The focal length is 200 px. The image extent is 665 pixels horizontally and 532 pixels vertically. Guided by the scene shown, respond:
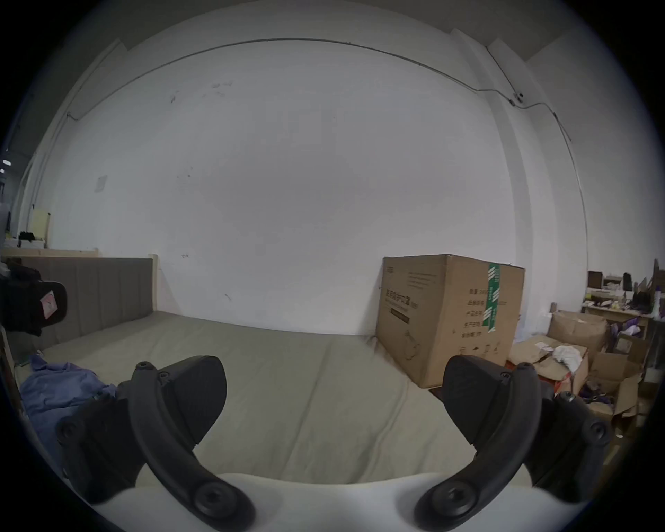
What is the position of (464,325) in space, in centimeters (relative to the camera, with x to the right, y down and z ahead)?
(48.0, 21.3, 58.8)

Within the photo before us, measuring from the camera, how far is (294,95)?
1071 mm

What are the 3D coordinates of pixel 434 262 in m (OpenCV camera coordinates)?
(0.371, -0.013, 0.651)

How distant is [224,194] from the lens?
1052 mm

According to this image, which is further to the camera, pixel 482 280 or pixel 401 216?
pixel 401 216

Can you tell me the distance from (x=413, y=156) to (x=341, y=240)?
80.1 cm

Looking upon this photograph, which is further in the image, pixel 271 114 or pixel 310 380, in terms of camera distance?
pixel 271 114

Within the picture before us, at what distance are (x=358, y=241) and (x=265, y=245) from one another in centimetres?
54.7

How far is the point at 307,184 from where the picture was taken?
1107 millimetres

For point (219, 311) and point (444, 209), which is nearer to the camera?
point (219, 311)

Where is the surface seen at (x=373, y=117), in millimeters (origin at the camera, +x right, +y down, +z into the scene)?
(297, -1061, 1128)

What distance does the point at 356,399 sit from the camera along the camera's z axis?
20.53 inches

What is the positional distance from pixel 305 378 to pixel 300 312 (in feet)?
1.714

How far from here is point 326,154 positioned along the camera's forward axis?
3.647 ft

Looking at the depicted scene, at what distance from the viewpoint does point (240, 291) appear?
1075 millimetres

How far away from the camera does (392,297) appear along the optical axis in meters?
0.994

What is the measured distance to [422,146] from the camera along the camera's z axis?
1.163 meters

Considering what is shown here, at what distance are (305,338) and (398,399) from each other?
0.613 meters

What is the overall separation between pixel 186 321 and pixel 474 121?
2796 millimetres

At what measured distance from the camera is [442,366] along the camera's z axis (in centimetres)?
58.7

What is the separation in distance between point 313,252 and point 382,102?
1270 mm

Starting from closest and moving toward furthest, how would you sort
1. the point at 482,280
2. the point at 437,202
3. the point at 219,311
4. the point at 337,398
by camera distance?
the point at 337,398
the point at 482,280
the point at 219,311
the point at 437,202

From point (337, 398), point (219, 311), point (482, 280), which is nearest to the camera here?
point (337, 398)
